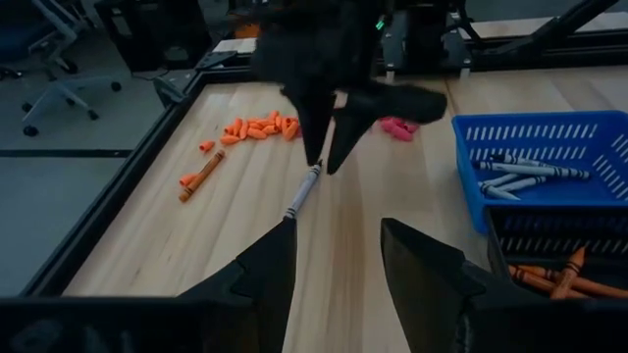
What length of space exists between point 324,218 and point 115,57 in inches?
135.35

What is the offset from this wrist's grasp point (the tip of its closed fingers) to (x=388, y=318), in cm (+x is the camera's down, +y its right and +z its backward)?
(8.7, 4.4, -13.1)

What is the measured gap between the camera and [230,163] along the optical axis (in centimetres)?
39.1

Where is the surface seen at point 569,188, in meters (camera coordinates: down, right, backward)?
(0.009, 0.241, -0.299)

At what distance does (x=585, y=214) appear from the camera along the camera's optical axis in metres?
0.226

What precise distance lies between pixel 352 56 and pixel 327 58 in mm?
28

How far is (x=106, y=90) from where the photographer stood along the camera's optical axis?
96.93 inches

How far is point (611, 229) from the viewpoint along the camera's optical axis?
0.232 m

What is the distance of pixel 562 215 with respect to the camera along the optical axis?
0.229 metres

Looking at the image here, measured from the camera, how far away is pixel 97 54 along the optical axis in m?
3.032

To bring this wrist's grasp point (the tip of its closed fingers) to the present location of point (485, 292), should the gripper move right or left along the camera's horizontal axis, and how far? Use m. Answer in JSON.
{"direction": "right", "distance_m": 0.022}

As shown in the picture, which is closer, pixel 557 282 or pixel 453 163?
pixel 557 282

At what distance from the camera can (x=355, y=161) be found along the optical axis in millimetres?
366

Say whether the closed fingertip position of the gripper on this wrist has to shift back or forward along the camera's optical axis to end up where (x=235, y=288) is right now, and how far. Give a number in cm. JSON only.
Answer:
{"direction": "back", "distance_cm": 5.0}

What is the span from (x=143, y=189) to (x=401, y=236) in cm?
36.5

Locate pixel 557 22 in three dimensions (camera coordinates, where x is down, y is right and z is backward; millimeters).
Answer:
(-209, 321, -417)

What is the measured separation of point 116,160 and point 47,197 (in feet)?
1.212

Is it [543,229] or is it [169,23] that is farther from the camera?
[169,23]

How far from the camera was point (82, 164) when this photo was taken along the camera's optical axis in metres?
1.822

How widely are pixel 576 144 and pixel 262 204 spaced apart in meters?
0.319

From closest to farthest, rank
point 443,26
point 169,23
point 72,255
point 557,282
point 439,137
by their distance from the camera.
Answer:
1. point 557,282
2. point 72,255
3. point 439,137
4. point 443,26
5. point 169,23

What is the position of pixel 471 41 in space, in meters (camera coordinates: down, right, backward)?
(-0.212, 0.239, -0.484)

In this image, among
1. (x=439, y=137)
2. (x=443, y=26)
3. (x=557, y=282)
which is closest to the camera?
(x=557, y=282)

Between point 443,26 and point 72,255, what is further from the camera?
point 443,26

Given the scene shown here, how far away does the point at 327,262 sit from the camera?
11.04 inches

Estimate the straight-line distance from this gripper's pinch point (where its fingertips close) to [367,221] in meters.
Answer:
0.202

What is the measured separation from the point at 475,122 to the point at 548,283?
0.154 metres
